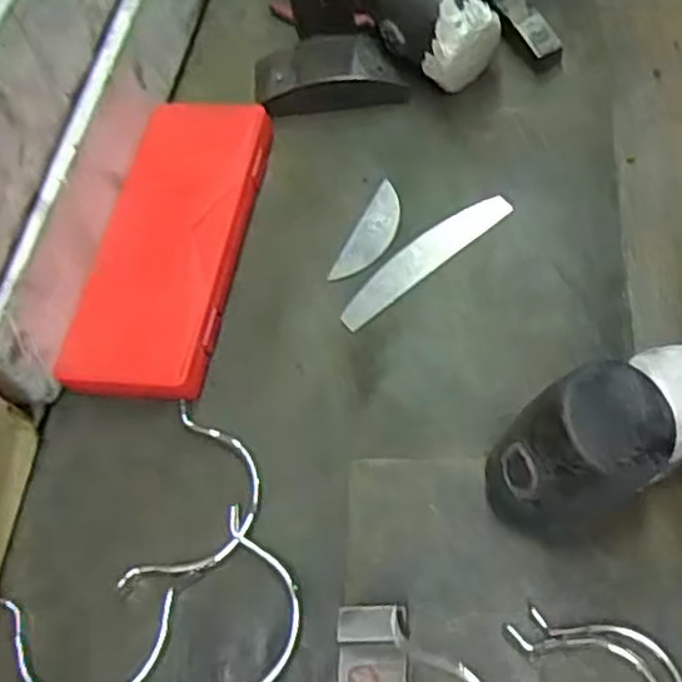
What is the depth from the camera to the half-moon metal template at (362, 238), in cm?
58.0
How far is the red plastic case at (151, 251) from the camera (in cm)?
56.0
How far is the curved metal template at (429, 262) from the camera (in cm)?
56.8
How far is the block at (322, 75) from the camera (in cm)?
64.9
